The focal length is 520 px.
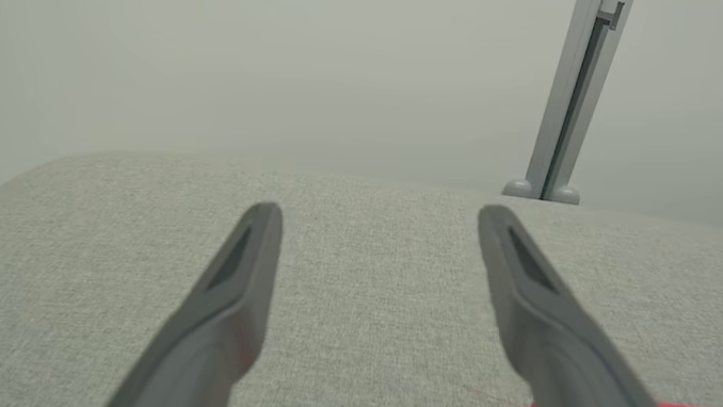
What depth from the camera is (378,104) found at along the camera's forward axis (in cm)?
75.0

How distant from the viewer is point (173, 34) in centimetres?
75.0

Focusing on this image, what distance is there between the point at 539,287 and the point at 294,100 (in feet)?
2.36

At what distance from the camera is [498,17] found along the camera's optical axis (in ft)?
2.18

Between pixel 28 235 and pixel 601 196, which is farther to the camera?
pixel 601 196

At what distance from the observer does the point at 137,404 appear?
66 millimetres

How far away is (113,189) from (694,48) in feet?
2.27

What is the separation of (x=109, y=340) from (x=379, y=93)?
546 millimetres

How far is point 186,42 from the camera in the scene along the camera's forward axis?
0.75 metres

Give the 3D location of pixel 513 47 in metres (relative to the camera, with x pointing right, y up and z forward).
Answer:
(0.203, 0.209, 0.679)

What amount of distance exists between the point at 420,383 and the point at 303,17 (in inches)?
22.63

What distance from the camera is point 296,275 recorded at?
32.3cm

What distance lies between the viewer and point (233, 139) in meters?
0.82

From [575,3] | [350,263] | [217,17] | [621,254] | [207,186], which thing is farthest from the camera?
[217,17]

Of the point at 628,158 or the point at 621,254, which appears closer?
the point at 621,254

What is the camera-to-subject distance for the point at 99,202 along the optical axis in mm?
395

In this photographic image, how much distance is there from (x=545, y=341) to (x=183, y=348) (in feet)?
0.17

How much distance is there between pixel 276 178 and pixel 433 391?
25.4cm

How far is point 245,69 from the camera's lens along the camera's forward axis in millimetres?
758

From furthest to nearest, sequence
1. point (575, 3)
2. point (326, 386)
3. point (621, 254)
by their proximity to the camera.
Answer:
1. point (575, 3)
2. point (621, 254)
3. point (326, 386)

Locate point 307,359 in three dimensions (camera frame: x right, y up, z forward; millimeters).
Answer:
(-26, -77, 265)

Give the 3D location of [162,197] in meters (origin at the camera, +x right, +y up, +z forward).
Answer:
(-0.150, 0.005, 0.405)
